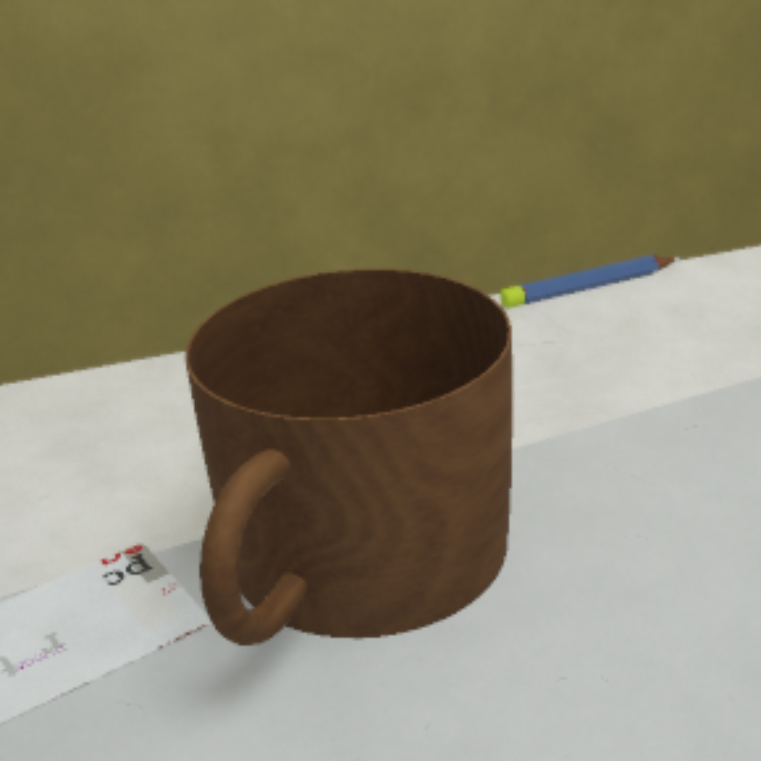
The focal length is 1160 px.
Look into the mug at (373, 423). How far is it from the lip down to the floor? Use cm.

7.4

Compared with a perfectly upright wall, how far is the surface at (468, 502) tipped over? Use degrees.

2

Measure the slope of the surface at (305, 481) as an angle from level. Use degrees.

89

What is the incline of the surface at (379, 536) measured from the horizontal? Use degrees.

88

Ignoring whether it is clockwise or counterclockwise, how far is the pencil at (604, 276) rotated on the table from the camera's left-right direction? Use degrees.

21

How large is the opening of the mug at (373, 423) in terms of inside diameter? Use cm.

9.8

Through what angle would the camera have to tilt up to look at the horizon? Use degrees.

29

